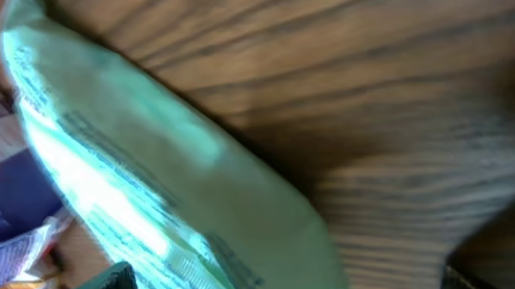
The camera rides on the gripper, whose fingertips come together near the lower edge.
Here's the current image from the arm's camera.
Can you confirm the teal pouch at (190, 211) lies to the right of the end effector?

No

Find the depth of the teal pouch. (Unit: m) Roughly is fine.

0.10

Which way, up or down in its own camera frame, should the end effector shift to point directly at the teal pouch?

up

